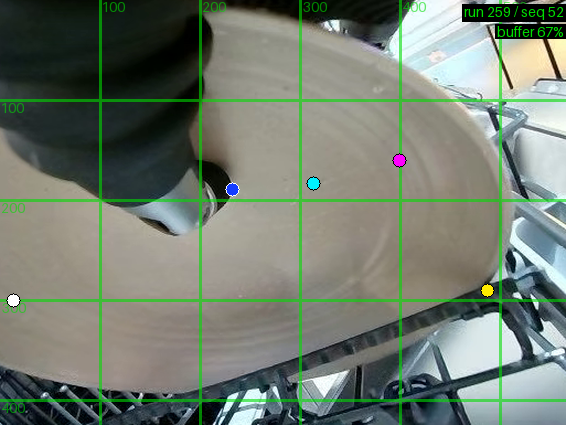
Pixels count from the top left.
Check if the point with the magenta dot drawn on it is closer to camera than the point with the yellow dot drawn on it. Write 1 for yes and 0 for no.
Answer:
1
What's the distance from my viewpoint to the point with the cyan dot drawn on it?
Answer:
Approx. 12.8 cm.
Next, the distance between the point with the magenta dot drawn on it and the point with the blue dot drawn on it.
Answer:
Approx. 5.6 cm.
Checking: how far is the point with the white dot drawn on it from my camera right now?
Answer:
Approx. 14.2 cm.
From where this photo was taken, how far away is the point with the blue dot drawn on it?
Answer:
Approx. 12.5 cm.
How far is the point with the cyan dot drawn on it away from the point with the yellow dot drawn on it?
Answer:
Approx. 8.3 cm.
